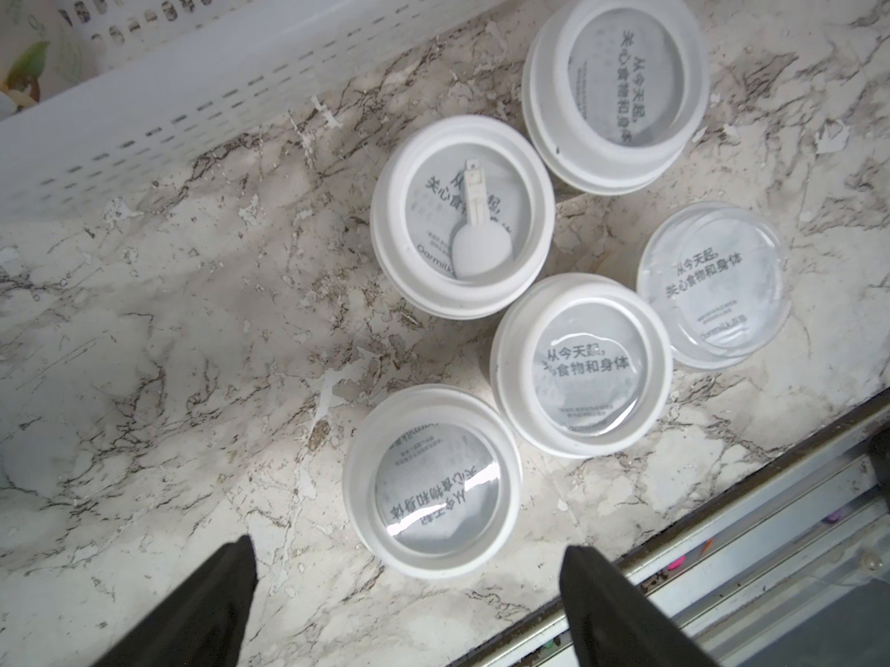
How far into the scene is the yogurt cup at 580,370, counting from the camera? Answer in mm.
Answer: 149mm from the camera.
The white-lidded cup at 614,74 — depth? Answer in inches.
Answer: Approximately 5.8in.
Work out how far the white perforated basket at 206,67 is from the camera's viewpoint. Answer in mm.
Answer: 104mm.
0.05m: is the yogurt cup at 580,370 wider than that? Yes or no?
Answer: Yes.
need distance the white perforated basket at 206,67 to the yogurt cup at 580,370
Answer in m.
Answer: It's about 0.153m.
